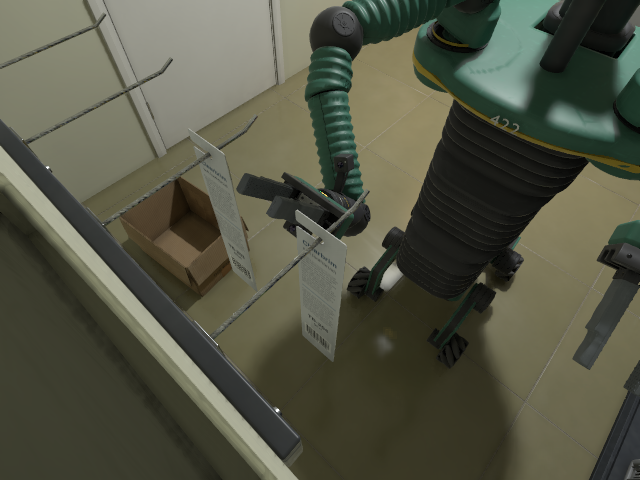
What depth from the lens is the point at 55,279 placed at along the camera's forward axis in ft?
4.61

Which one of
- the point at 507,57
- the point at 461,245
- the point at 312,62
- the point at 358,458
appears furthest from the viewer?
the point at 358,458

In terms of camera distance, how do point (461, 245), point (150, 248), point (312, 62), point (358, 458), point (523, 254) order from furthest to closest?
point (523, 254) > point (150, 248) > point (358, 458) > point (461, 245) > point (312, 62)

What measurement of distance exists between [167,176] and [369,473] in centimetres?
154.5

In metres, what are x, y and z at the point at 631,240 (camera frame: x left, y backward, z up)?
(-0.306, -0.375, 0.000)

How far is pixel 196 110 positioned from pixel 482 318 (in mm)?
1674

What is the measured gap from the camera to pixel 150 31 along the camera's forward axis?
5.142 ft

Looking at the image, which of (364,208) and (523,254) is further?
(523,254)

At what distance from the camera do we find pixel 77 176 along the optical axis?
1.70 meters

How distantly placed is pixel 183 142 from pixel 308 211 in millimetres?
1774

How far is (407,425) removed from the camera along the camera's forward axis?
4.214 ft

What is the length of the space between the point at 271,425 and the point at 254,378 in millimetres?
1256

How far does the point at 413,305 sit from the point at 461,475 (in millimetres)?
583

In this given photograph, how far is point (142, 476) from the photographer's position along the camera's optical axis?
0.59 m

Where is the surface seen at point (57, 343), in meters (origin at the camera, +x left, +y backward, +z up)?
(0.520, -0.757, -0.205)

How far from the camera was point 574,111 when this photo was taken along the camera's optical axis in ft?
2.26

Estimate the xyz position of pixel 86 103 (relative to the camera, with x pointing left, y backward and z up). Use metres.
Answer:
(0.941, -1.542, 0.550)

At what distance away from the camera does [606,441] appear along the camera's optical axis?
125.9 centimetres

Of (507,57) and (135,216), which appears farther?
(135,216)

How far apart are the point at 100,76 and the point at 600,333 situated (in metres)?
1.78

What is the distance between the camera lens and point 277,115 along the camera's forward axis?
2.15 metres

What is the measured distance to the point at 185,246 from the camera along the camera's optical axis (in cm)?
165.6
